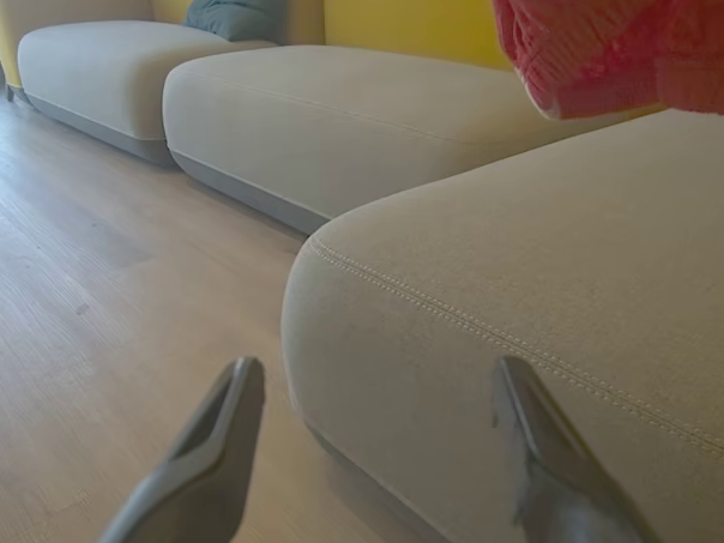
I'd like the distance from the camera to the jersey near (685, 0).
About 18.1 centimeters.
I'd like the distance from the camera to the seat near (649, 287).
About 45.8 centimeters.
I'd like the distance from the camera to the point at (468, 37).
About 143.8 centimeters.
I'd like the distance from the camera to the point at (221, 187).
About 153.7 centimeters.
